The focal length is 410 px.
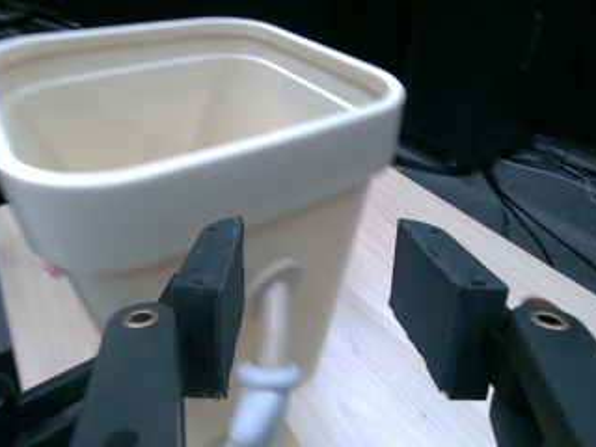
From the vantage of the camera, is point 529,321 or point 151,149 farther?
point 151,149

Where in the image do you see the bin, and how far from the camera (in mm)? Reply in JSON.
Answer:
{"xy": [170, 140], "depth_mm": 293}

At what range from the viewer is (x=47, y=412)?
0.061 metres

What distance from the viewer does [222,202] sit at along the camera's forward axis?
0.470 feet

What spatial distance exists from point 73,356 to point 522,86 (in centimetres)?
189.7

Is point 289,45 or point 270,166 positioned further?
point 289,45

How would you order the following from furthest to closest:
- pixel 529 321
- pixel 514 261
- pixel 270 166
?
pixel 514 261, pixel 270 166, pixel 529 321

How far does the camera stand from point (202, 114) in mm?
295

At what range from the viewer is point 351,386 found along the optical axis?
15.58 inches

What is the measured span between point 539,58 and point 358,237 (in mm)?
1562

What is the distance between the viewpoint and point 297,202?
0.547 feet

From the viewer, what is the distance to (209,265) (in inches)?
3.10

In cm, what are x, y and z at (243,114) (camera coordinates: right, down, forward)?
(-4.0, -7.8, 28.9)

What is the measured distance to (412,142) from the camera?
196.7cm

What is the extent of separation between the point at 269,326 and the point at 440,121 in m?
1.846

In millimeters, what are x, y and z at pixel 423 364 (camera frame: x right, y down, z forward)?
(128, 145, 420)

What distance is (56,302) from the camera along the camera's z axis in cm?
44.6

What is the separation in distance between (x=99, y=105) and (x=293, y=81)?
0.405 ft
